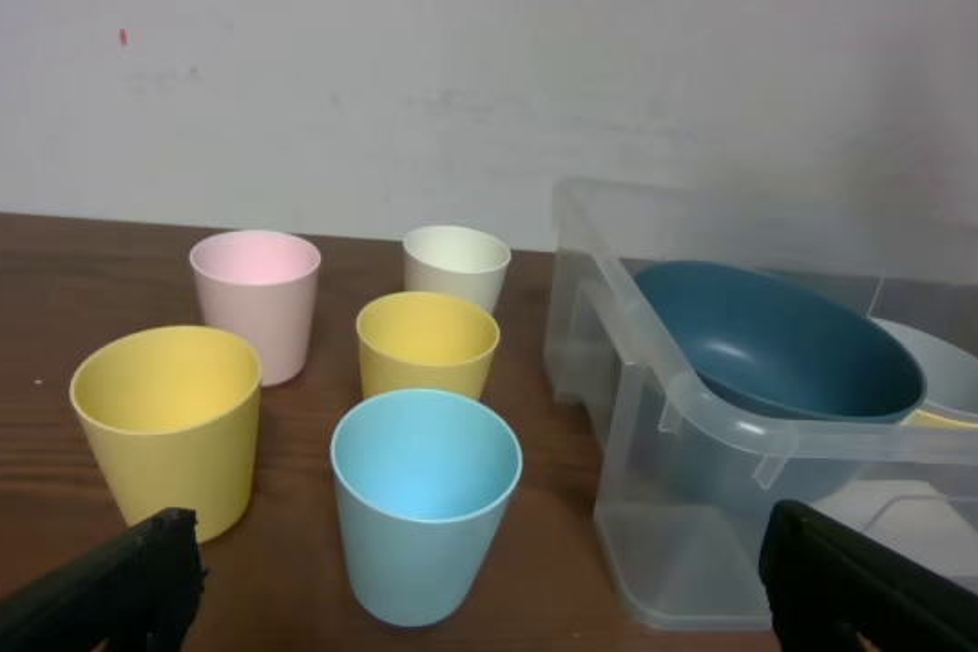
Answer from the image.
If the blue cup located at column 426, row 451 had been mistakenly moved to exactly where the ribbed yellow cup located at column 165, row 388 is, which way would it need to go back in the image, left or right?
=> right
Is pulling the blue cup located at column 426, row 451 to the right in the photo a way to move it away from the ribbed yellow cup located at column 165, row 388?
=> yes
